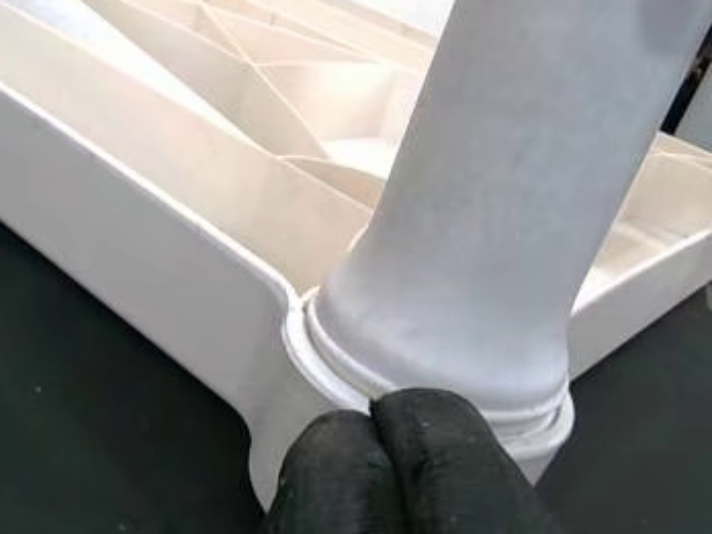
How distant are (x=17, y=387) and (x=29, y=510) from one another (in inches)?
1.43

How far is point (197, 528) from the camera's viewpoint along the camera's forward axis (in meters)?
0.15

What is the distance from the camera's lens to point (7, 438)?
155mm

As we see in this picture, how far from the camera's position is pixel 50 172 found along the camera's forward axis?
193 millimetres

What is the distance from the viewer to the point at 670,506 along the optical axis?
20.4 centimetres

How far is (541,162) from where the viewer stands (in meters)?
0.12

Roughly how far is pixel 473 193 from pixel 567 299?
2.6 cm

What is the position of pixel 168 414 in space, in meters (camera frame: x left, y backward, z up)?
(0.040, -0.175, -0.031)

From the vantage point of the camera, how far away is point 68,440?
0.523 ft

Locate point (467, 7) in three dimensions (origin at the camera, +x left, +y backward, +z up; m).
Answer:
(-0.016, -0.127, 0.038)

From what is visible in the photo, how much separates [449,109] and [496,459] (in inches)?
2.58

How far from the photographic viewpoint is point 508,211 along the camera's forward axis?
4.99 inches

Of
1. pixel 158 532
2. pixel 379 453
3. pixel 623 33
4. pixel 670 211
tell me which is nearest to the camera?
pixel 379 453

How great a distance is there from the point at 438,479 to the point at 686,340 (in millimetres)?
261

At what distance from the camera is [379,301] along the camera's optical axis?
133 millimetres

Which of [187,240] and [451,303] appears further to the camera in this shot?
[187,240]

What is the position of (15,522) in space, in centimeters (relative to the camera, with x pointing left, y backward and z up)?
(5.8, -13.8, -4.4)

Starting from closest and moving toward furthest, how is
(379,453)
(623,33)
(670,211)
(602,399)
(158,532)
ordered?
(379,453) → (623,33) → (158,532) → (602,399) → (670,211)

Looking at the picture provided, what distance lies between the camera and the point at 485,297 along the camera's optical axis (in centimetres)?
13.0

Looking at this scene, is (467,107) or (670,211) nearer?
(467,107)

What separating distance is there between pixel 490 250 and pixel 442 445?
0.179ft

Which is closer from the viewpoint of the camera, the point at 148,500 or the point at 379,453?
the point at 379,453
